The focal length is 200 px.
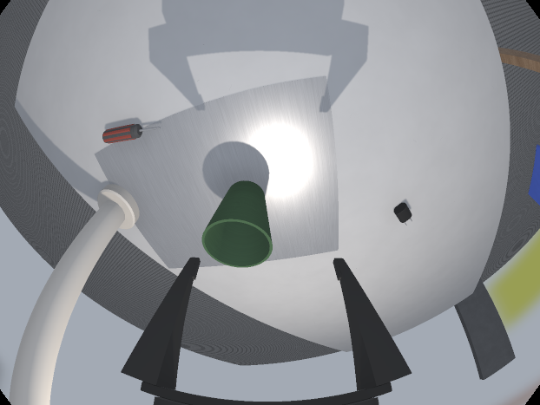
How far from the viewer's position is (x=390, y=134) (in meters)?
0.230

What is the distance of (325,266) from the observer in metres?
0.388

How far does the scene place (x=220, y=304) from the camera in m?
1.934

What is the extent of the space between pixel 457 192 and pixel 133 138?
21.69 inches

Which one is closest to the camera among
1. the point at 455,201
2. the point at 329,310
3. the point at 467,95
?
the point at 467,95

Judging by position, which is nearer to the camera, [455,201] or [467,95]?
[467,95]

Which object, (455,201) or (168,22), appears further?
(455,201)

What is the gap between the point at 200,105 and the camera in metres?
0.215

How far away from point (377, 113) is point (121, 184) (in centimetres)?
40.0

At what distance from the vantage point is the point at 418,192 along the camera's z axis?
0.281 m

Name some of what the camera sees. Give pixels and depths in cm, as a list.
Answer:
- cup [240, 236]: 26.8 cm
- plug [403, 212]: 28.4 cm
- screwdriver [124, 133]: 21.0 cm

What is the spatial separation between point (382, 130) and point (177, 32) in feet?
0.924

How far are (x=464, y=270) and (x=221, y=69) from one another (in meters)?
0.877

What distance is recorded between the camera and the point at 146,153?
0.250m

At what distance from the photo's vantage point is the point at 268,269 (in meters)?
0.393

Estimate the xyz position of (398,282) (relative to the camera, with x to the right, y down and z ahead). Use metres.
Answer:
(0.348, 0.215, 0.444)

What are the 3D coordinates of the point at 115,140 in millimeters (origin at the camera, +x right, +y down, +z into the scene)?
(-212, -86, 215)

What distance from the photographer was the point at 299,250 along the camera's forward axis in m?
0.356
